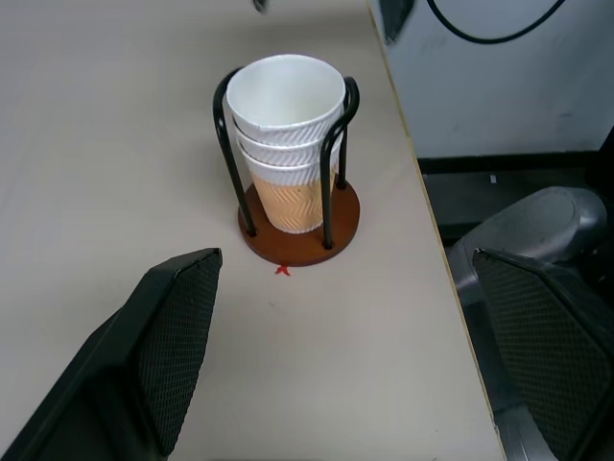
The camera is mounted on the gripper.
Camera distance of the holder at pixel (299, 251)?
roughly 29.9 centimeters
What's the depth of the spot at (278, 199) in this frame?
roughly 26.2 centimeters
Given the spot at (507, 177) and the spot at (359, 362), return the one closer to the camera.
the spot at (359, 362)
